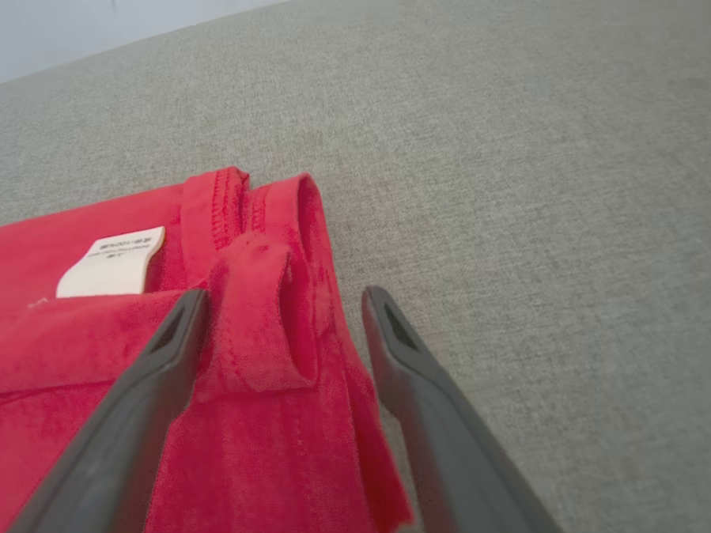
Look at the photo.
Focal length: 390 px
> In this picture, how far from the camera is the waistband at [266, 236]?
The camera is 11.9 cm from the waistband at [266, 236].
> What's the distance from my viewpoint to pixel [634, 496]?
Maybe 8.9 cm.
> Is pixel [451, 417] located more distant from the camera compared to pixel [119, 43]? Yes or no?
No
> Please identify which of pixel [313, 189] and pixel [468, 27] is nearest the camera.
Going with pixel [313, 189].
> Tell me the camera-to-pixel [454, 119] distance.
The depth is 17.1 cm.
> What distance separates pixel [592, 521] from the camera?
8.7 cm, roughly.
